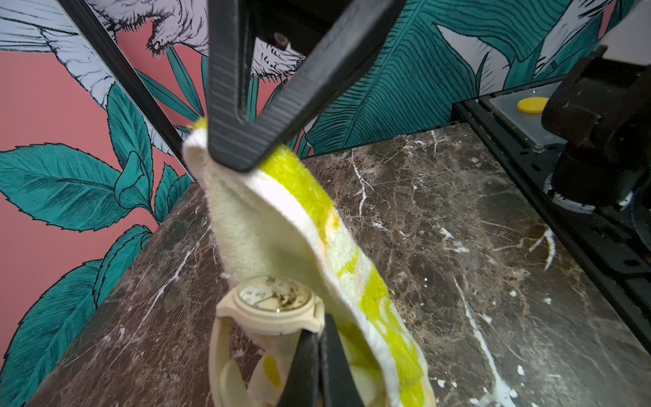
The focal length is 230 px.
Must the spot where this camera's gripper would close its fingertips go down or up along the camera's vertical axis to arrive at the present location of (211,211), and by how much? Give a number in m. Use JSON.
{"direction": "up", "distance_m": 0.046}

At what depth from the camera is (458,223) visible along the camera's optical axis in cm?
31.4

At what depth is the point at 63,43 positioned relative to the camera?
0.46 m

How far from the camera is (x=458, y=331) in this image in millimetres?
230

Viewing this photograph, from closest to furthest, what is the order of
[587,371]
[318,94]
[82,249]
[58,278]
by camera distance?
[318,94] → [587,371] → [58,278] → [82,249]

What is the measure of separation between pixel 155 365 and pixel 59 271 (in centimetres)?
27.9

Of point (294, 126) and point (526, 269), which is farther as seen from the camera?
point (526, 269)

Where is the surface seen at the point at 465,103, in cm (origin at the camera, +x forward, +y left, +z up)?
(51.3, -32.8, 19.6)

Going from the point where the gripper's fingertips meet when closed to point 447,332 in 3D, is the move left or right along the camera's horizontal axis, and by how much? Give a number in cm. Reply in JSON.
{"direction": "right", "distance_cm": 12.9}

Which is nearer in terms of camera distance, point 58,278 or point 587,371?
point 587,371

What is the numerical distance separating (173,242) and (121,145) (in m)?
0.26

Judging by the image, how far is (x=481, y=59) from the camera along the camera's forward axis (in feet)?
1.54

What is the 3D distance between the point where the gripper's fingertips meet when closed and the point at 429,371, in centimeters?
18.9

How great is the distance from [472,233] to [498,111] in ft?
1.01

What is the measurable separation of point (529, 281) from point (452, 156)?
8.89 inches

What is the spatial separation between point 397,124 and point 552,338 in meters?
0.47

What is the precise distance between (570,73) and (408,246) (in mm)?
232

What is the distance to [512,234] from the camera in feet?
0.92

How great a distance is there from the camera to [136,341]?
13.39 inches

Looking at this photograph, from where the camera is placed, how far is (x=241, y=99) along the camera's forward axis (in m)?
0.07

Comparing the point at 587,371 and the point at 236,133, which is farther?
the point at 587,371

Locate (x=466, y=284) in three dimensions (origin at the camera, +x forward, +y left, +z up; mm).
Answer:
(257, -165, -93)

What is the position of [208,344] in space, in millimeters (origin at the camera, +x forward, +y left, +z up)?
(302, 148, -182)

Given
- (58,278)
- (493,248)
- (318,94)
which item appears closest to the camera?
(318,94)

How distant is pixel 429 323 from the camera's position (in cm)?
24.2

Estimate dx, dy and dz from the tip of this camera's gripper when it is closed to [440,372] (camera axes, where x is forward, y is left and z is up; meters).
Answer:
(0.117, -0.112, -0.102)

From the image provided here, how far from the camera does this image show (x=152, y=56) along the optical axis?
532mm
